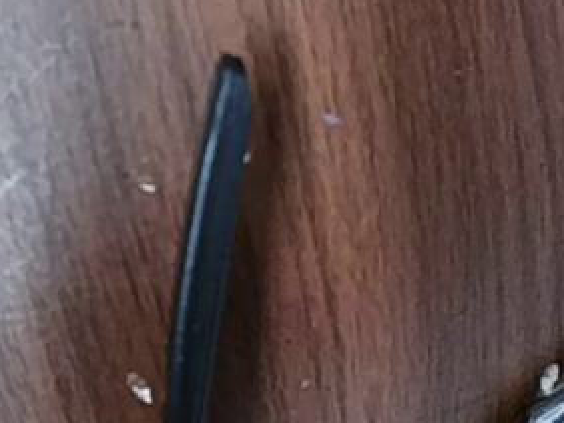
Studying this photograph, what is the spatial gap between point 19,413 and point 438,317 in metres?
0.063

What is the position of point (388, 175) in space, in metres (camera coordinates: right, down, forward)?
(0.014, -0.005, 0.088)

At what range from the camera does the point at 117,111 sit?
0.081 m

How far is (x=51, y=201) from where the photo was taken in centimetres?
8.3

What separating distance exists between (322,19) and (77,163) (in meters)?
0.035

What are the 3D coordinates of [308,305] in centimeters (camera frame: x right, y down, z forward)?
(0.4, 1.3, 9.3)

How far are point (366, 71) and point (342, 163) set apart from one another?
0.012 m

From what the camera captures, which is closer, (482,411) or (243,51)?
(243,51)

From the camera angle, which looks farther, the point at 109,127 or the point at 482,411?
the point at 482,411

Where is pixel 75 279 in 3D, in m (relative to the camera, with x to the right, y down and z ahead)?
(-0.027, 0.009, 0.087)

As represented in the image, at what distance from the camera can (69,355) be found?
90mm

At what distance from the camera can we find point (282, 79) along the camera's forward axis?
8.2 cm

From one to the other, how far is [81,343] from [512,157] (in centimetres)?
6.4

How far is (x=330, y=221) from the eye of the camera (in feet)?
0.292

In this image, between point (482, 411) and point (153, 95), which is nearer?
point (153, 95)

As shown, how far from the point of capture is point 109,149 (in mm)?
82

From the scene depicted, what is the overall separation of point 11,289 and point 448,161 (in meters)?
0.061

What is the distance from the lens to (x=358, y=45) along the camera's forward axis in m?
0.082

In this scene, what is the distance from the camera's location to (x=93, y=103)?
0.080m

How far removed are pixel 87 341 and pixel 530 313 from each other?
0.214 feet

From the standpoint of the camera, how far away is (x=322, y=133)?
8.5 centimetres
